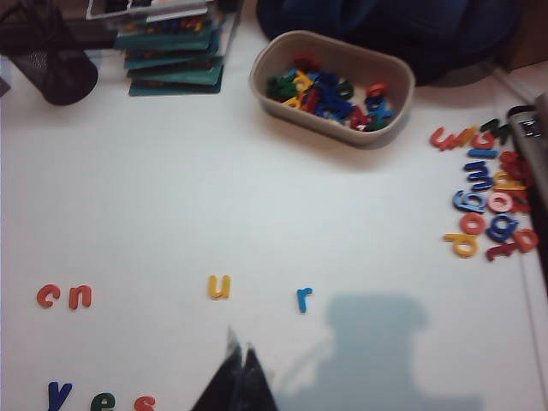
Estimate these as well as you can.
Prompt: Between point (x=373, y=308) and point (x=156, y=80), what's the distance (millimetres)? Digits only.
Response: 414

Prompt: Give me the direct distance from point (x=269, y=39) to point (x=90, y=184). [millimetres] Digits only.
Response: 316

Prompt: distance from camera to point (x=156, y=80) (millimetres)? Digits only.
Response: 546

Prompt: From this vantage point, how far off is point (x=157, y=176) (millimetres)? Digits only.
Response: 488

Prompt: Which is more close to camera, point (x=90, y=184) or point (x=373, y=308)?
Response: point (x=373, y=308)

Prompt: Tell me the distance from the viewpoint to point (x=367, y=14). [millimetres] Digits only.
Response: 444

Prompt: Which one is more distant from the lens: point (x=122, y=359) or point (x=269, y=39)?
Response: point (x=269, y=39)

